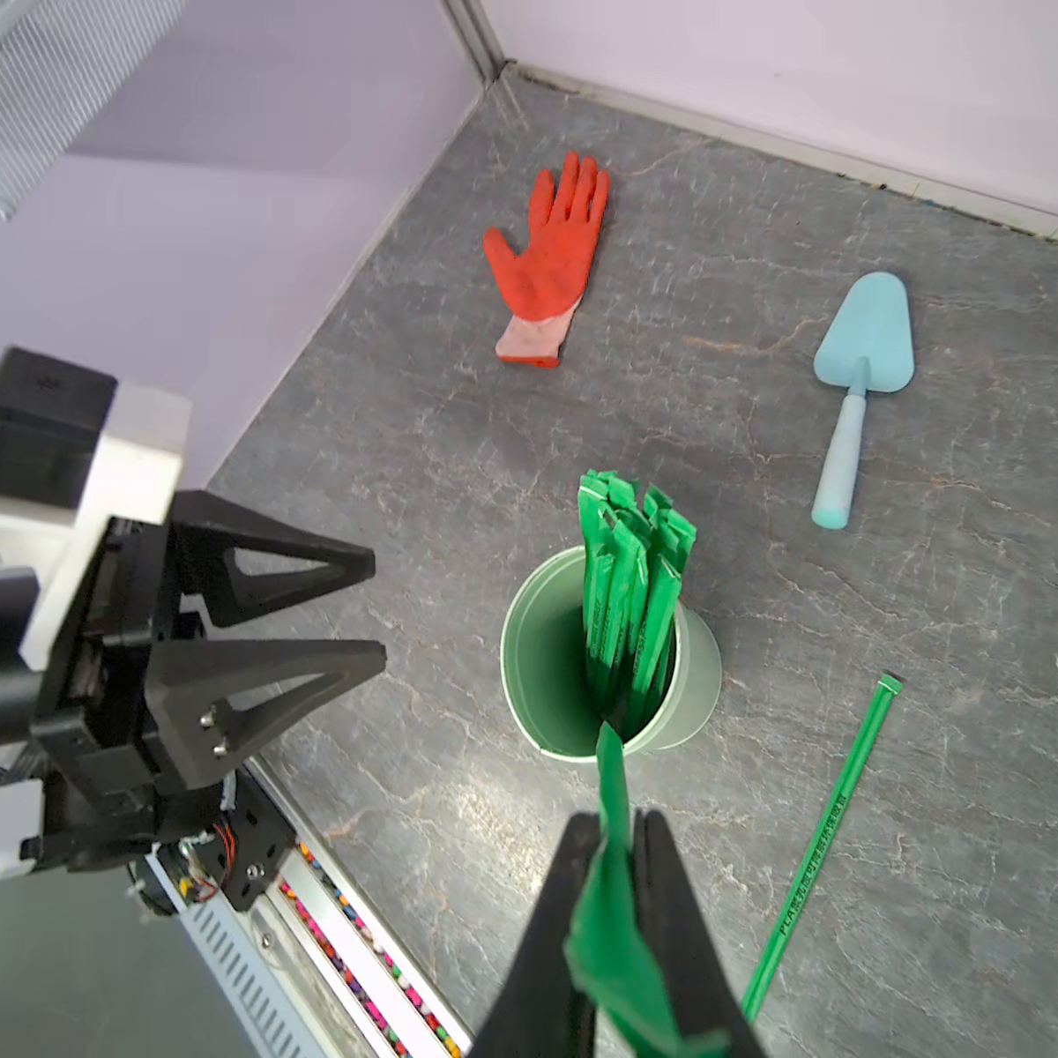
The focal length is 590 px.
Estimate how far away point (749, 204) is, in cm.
55.7
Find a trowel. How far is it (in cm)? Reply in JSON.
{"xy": [866, 361], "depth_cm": 46.9}
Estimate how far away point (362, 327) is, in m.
0.659
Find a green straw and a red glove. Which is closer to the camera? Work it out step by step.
Green straw: pixel (890, 685), depth ≈ 40.3 cm
Red glove: pixel (543, 280), depth ≈ 59.2 cm
Compare the depths: 40.3 < 59.2
Closer to the camera: green straw
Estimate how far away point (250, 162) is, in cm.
59.5
